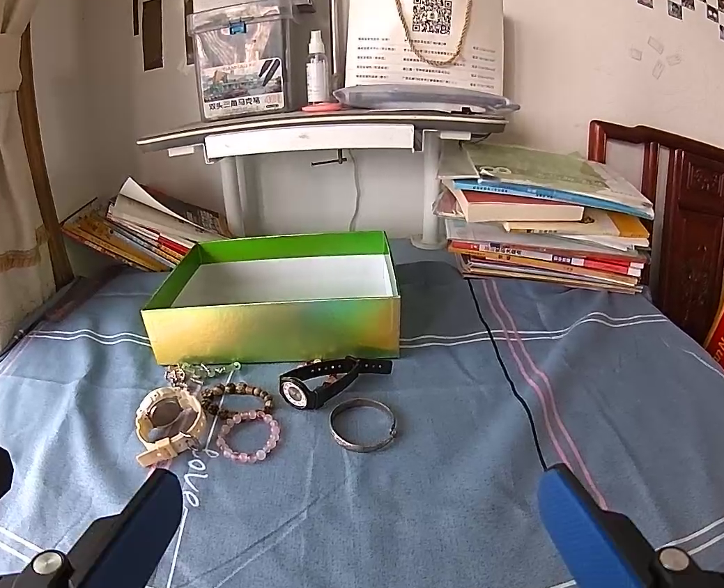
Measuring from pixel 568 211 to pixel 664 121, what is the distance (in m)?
0.47

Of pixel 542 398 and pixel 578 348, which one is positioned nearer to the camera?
pixel 542 398

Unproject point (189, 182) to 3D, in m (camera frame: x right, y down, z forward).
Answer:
(-0.332, -0.225, 0.770)

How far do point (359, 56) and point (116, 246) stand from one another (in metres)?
0.51

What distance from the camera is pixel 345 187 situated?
0.78 m

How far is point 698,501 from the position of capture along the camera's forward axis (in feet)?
0.81

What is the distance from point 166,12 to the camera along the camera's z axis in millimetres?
615

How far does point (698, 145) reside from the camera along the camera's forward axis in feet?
2.25

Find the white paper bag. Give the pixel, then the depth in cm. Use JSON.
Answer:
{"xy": [428, 35], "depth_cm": 54.9}

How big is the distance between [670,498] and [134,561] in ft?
1.23

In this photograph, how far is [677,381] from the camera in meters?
0.39

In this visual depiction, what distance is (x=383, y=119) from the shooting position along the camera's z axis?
46.7 centimetres

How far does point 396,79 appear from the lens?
58.6 centimetres

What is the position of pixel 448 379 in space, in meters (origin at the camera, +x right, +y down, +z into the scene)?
(0.087, 0.084, 0.417)

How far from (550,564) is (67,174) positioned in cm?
88.1

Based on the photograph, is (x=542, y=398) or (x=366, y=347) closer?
(x=542, y=398)

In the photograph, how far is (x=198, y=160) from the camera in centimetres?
75.1

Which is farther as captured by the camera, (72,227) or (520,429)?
(72,227)
